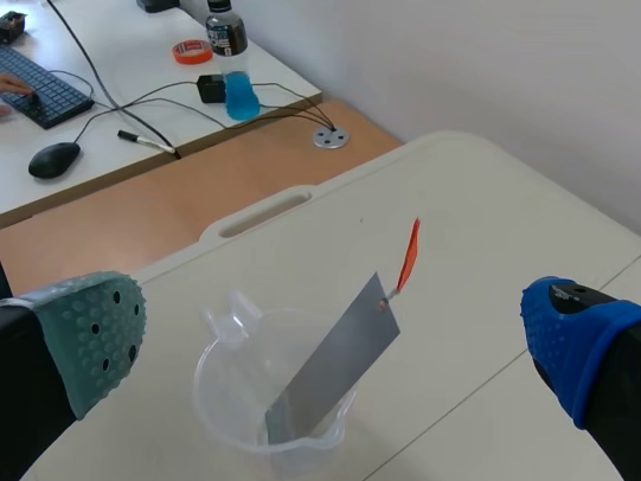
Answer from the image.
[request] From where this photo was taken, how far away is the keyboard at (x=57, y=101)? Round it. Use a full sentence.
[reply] Along the camera's viewing axis, the keyboard at (x=57, y=101) is 96 cm out.
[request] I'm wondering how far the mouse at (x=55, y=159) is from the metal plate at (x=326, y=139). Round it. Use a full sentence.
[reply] The distance from the metal plate at (x=326, y=139) to the mouse at (x=55, y=159) is 49 cm.
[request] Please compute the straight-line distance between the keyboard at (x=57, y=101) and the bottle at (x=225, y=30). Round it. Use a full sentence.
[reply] The distance from the keyboard at (x=57, y=101) to the bottle at (x=225, y=30) is 43 cm.
